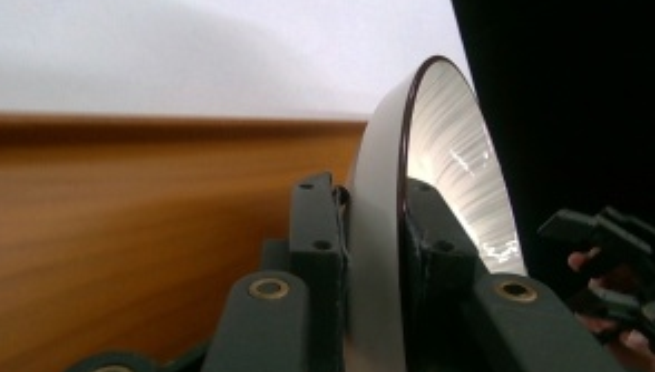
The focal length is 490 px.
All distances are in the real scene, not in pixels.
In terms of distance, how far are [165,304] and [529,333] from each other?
0.356 ft

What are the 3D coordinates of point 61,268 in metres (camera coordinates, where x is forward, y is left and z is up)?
(0.117, 0.066, -0.021)

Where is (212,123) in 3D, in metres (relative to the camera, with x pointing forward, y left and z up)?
(0.168, 0.040, 0.022)

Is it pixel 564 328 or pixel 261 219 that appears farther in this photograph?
pixel 261 219

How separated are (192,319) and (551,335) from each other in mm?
113

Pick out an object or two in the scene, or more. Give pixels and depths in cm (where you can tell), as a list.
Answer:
- plate (446, 154)
- tray (30, 255): 11.2 cm

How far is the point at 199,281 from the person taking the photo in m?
0.15

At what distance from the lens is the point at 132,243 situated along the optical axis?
5.36 inches

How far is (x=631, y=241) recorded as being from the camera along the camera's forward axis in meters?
0.38

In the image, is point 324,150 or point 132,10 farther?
point 324,150

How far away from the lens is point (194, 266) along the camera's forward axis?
153 mm

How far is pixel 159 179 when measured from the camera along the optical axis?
0.492ft

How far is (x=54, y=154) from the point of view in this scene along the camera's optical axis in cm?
12.2

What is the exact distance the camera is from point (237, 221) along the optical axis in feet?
0.57

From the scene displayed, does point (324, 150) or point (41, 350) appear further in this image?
point (324, 150)

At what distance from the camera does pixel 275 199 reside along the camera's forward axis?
0.20 m

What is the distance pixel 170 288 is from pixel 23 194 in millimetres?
49

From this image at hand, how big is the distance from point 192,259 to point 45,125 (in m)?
0.06
